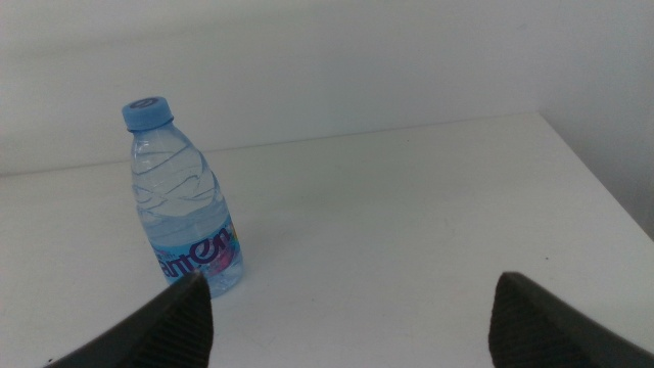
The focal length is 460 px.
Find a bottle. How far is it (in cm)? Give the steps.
Pixel: (182, 211)
Edges: (140, 100), (216, 296)
Size in the image = sqrt((216 - 140)**2 + (296 - 100)**2) = 210 px
Physical size ~ 16.5 cm
Distance = focal length * physical size / size in the image = 460 * 16.5 / 210 = 36.1 cm
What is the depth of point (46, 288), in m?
0.43
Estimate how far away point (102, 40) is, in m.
0.58
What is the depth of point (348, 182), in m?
0.53
